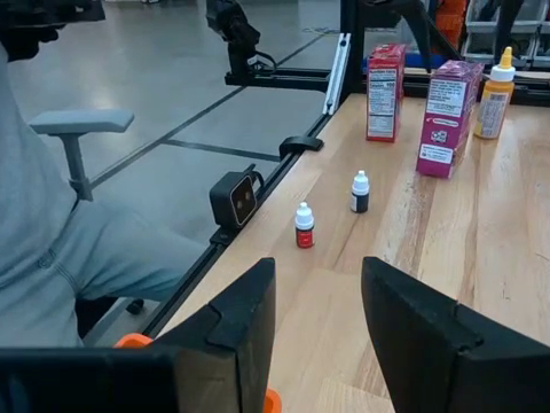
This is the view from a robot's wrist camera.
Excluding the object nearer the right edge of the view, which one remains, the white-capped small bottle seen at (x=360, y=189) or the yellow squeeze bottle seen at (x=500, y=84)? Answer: The white-capped small bottle.
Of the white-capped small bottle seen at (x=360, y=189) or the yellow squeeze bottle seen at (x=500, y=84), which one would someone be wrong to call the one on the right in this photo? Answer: The white-capped small bottle.
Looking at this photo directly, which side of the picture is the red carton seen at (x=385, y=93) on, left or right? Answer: Right.
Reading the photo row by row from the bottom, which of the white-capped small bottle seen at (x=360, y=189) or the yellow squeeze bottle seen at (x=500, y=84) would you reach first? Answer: The white-capped small bottle.
